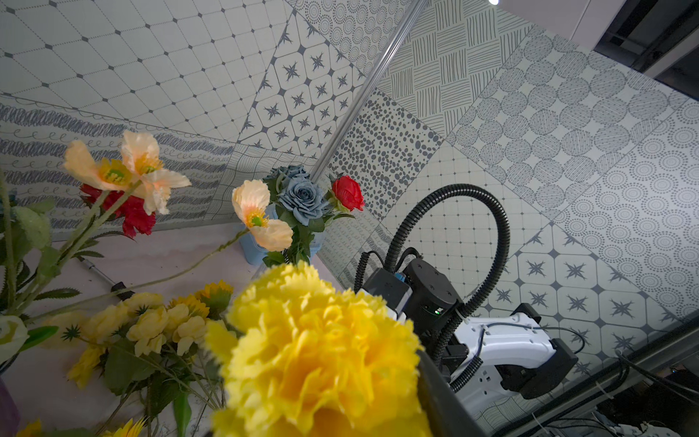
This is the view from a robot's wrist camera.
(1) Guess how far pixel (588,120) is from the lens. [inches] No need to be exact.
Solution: 23 inches.
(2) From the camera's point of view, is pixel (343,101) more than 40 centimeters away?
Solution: Yep.
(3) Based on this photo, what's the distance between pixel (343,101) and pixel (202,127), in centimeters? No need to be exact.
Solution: 47 centimeters.
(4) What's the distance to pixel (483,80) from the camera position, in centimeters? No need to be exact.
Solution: 71 centimeters.
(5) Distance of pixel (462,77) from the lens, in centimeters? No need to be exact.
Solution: 74 centimeters.
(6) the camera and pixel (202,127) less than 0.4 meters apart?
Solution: Nope.
